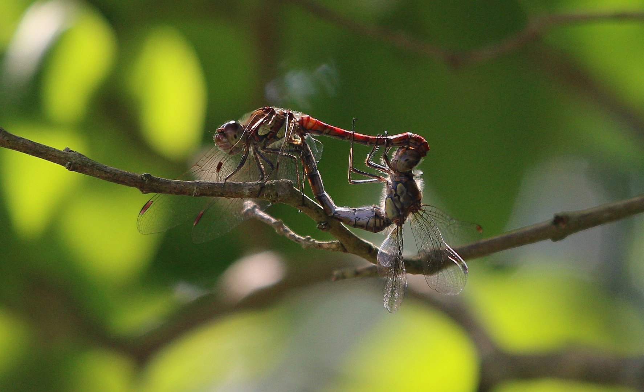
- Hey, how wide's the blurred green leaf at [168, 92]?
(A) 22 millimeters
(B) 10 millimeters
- A
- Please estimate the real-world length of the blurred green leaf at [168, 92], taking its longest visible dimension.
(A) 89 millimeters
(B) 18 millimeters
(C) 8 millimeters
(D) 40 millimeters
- D
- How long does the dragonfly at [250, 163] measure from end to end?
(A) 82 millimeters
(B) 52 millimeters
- B
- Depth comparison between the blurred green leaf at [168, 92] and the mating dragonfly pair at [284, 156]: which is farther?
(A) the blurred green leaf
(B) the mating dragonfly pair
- A
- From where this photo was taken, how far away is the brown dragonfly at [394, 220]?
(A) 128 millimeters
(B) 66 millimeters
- A
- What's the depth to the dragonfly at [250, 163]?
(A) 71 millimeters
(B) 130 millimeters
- B
